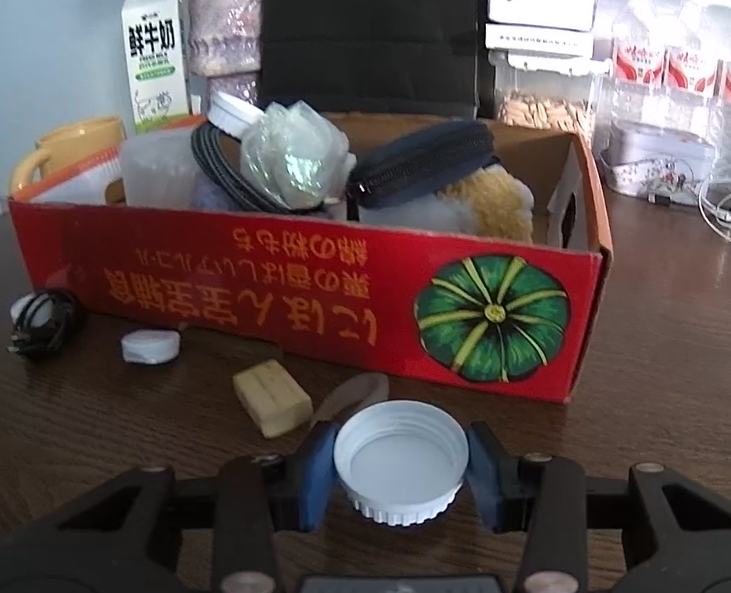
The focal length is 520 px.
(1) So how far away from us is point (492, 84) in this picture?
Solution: About 48.9 centimetres
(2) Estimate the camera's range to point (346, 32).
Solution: About 51.2 centimetres
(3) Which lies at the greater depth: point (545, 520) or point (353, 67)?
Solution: Point (353, 67)
